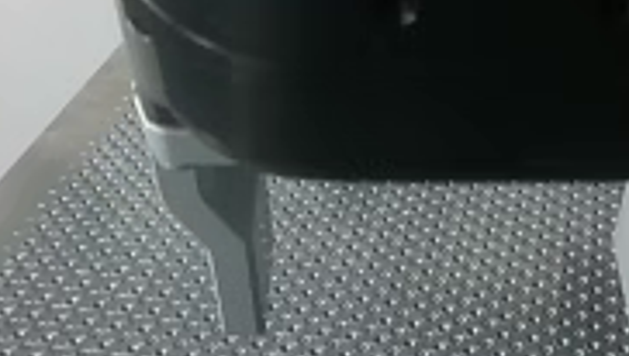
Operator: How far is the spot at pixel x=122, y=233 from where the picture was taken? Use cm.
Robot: Approximately 80.8 centimeters
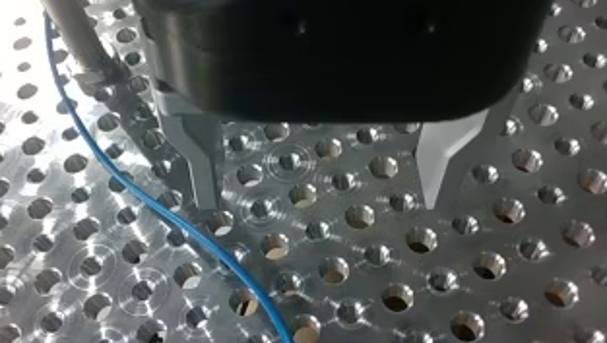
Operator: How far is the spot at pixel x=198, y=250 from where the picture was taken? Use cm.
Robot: Approximately 18.7 centimeters
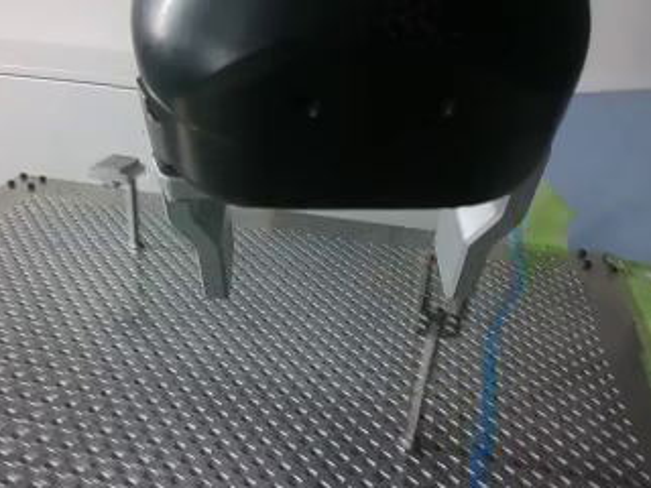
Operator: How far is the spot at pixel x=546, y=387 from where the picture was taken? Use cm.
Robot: Approximately 55.1 centimeters
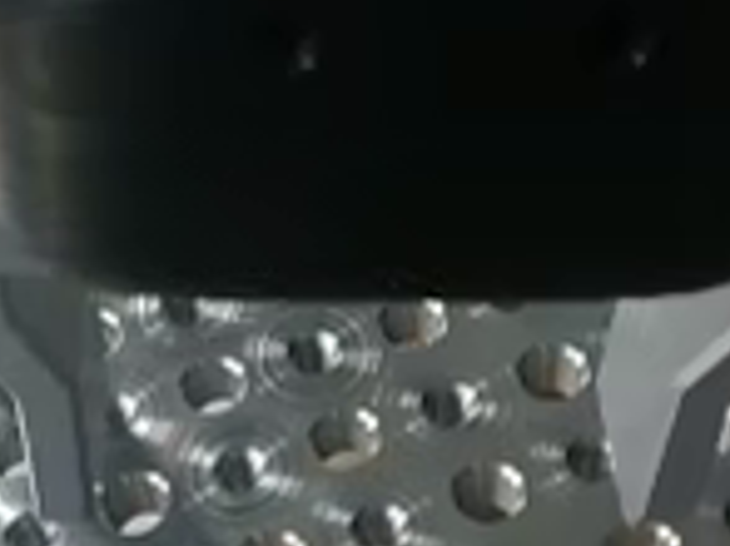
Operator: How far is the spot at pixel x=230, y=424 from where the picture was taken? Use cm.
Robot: Approximately 19.8 centimeters
